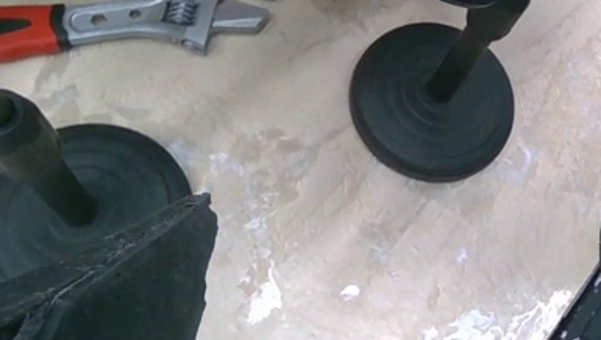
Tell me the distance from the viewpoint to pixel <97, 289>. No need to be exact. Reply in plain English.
Roughly 0.10 m.

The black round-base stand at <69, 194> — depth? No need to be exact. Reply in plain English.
Depth: 0.34 m.

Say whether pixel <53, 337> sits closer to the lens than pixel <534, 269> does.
yes

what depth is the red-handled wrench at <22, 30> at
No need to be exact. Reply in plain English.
The red-handled wrench at <22, 30> sits about 0.42 m away.

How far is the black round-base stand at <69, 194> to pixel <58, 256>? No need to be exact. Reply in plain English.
I get 0.05 m.

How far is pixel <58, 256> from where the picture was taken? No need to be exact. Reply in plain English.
It's 0.38 m away.

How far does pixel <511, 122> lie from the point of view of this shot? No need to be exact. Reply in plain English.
Somewhere near 0.42 m.

